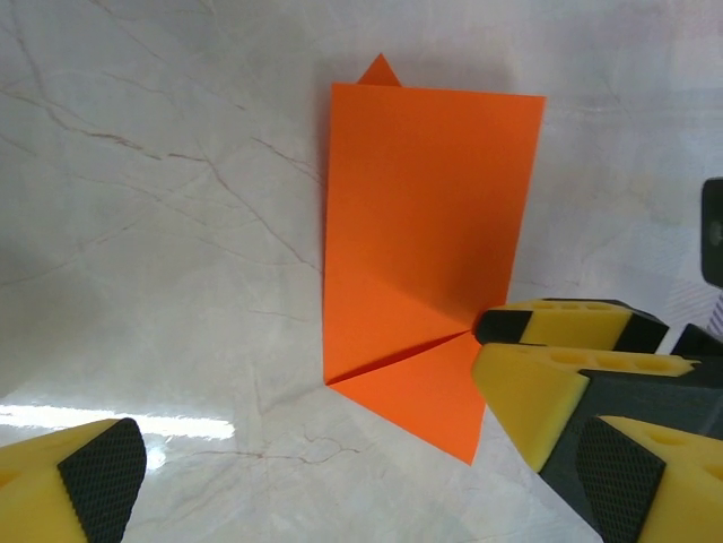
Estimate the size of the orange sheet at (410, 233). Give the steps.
Real span ≈ 13.1 cm
Endpoints: (376, 412), (439, 89)
Apparent span = √((439 - 376)² + (412 - 89)²) = 329 px
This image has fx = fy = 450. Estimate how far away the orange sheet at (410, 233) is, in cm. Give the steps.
Distance from the camera = focal length × real span / apparent span = 450 × 13.1 / 329 = 17.9 cm
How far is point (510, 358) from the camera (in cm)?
14.7
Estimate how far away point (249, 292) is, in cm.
13.8
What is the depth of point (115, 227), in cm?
10.9
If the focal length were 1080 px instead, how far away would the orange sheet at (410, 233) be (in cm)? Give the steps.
Distance from the camera = focal length × real span / apparent span = 1080 × 13.1 / 329 = 43.0 cm
